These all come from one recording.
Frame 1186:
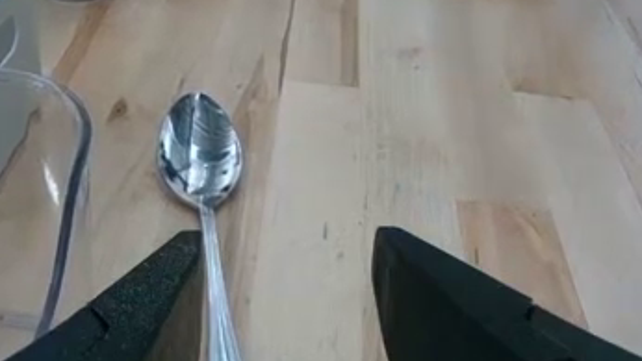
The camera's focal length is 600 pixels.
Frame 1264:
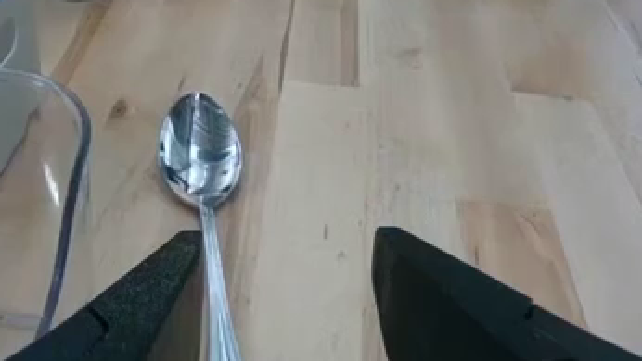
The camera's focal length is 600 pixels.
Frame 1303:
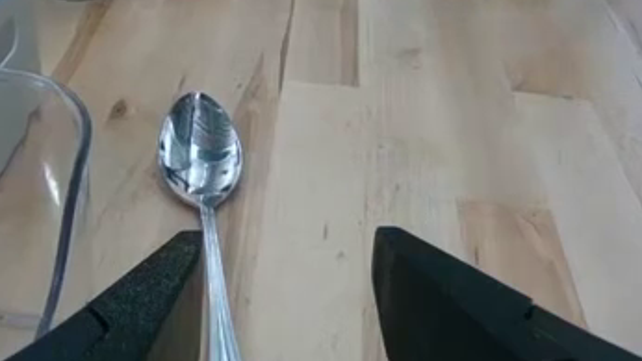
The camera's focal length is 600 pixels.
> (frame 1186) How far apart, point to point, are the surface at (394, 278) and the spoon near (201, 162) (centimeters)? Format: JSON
{"answer_cm": 18.2}
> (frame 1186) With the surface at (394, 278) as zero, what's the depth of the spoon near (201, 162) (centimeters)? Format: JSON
{"answer_cm": 16.8}
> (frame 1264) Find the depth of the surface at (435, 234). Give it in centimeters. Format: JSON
{"answer_cm": 27.3}
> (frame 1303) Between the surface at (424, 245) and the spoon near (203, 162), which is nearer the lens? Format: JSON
{"answer": "surface at (424, 245)"}
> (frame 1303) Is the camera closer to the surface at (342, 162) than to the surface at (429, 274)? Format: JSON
{"answer": false}
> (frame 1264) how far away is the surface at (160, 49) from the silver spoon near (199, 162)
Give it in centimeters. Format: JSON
{"answer_cm": 11.9}
